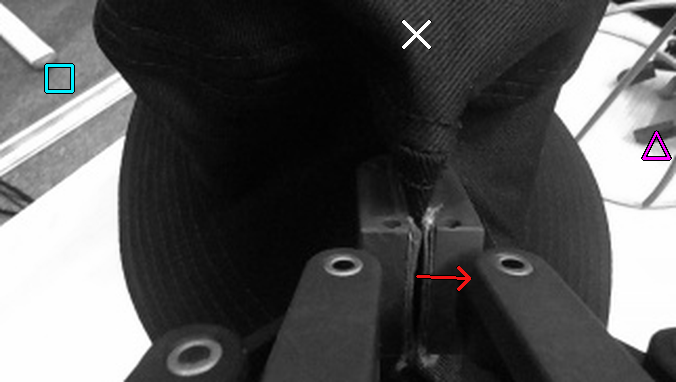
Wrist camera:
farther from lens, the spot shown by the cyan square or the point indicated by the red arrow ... The spot shown by the cyan square
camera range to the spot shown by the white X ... 2.8 inches
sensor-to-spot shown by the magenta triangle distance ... 20.3 inches
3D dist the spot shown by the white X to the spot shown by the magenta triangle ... 22.7 inches
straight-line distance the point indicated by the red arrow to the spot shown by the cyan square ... 57.8 inches
